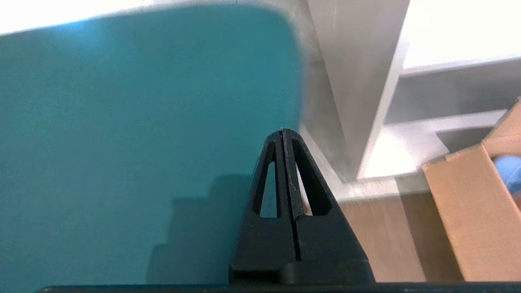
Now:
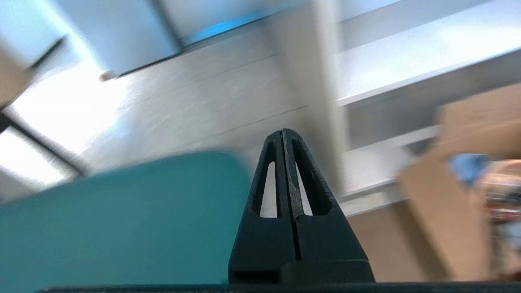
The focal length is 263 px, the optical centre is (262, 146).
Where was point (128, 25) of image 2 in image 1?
out of view
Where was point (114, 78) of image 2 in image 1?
out of view
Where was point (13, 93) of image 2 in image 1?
out of view
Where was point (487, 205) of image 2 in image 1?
out of view
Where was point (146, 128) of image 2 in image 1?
hidden
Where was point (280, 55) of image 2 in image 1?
out of view
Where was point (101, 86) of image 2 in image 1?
out of view
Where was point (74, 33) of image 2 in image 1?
out of view
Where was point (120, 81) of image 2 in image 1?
out of view
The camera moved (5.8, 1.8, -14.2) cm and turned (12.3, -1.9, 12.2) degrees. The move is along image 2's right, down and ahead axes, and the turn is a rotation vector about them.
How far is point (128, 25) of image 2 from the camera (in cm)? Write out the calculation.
Same point in image 1: out of view, so can't triangulate
Depth ≈ 191.6 cm
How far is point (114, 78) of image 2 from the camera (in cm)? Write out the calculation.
Same point in image 1: out of view, so can't triangulate
Depth ≈ 218.0 cm
